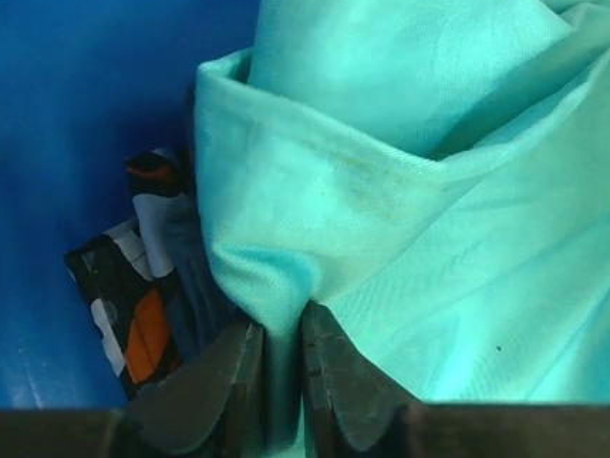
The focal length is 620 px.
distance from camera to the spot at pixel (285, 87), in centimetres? 12.0 centimetres.
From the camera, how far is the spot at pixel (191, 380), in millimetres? 95 millimetres.
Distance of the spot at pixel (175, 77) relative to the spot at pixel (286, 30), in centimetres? 7.3 centimetres.
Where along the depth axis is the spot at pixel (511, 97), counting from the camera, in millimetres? 161 millimetres.
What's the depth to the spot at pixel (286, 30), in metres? 0.119 metres.
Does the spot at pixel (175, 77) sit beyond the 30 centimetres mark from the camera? No.
